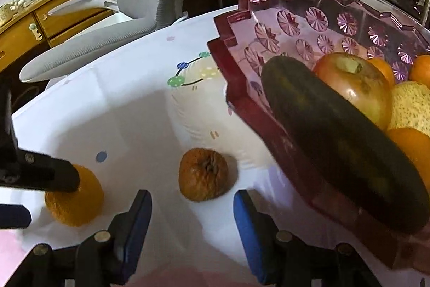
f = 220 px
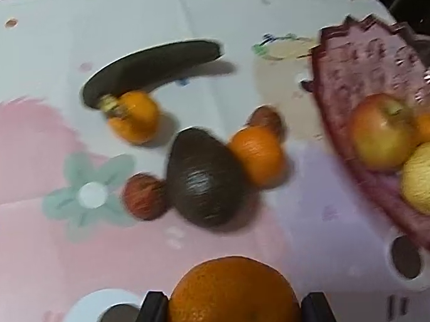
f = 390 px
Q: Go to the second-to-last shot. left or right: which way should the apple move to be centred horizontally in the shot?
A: Left.
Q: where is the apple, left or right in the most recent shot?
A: Right.
